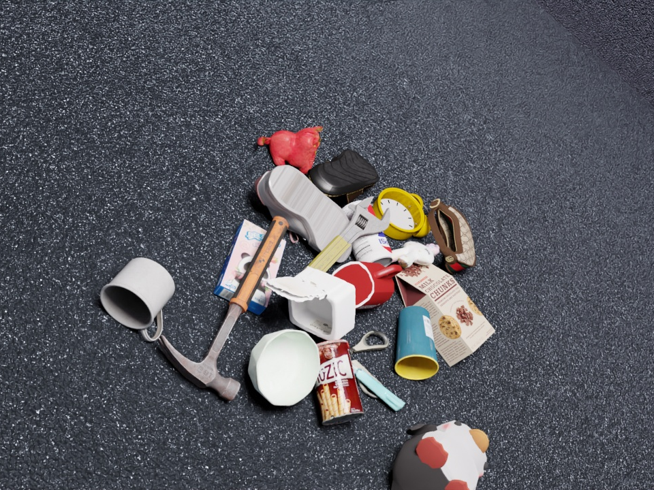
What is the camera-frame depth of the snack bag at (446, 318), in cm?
123.7
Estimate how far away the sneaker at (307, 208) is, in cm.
116.7
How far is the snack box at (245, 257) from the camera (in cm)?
107.0
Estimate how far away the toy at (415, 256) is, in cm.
125.6
